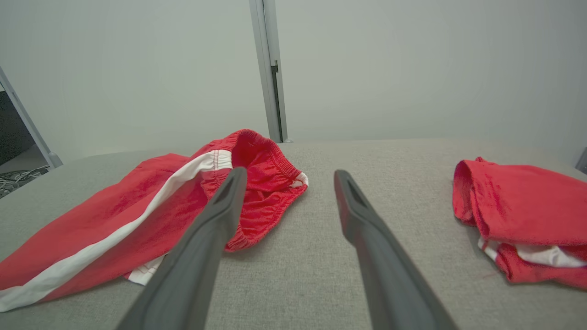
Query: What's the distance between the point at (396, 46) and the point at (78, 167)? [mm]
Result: 832
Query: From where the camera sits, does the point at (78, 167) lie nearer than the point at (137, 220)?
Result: No
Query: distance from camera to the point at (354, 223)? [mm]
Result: 79
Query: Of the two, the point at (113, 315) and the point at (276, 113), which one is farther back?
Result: point at (276, 113)
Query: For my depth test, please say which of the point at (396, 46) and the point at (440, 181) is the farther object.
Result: point at (396, 46)
